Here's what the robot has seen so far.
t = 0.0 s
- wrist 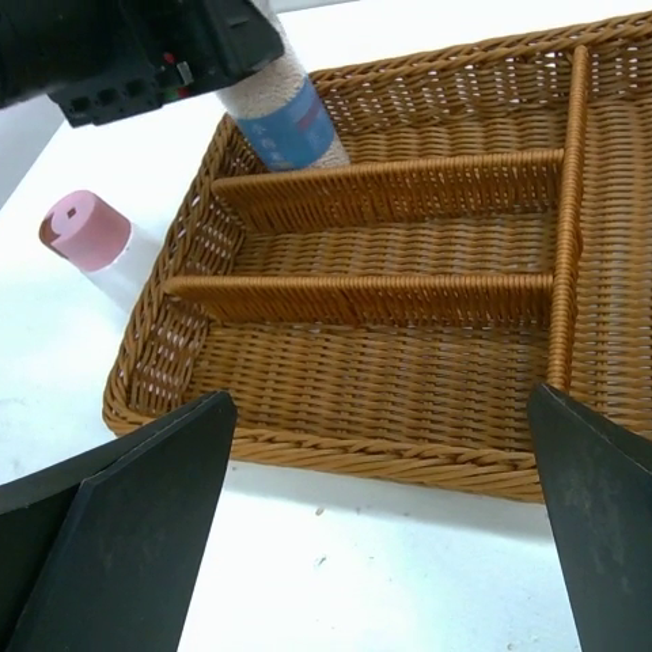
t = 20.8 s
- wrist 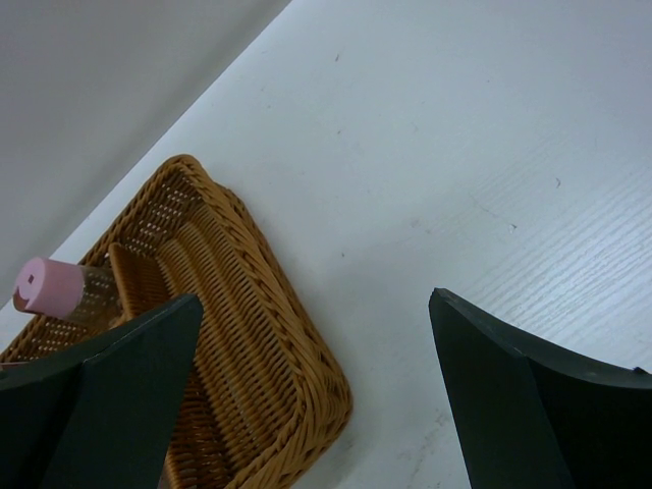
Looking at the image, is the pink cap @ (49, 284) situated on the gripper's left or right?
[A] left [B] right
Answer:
A
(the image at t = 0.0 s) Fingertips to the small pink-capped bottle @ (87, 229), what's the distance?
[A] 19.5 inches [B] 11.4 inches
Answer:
B
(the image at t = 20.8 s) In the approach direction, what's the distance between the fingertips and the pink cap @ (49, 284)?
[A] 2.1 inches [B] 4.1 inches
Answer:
B
